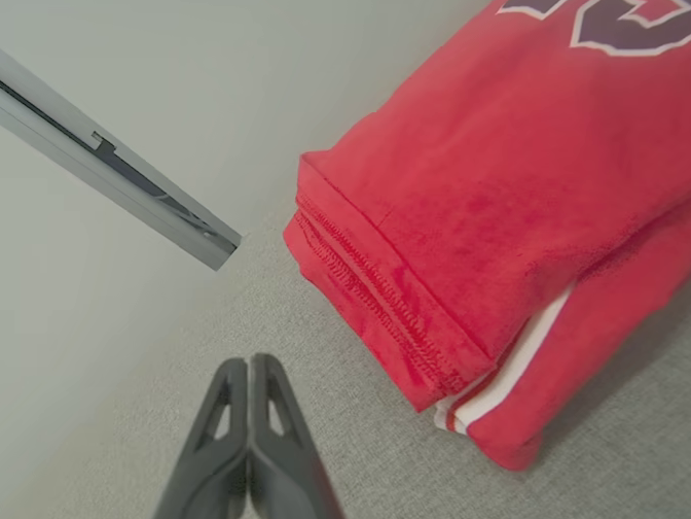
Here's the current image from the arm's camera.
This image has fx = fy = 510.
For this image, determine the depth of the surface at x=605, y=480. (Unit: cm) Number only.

17.7

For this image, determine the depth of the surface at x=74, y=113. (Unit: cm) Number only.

63.3

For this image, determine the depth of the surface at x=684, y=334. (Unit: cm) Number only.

19.0

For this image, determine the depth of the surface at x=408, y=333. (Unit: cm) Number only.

20.3

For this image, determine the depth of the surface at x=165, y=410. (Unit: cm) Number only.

37.2

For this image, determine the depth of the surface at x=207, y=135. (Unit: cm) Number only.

70.3

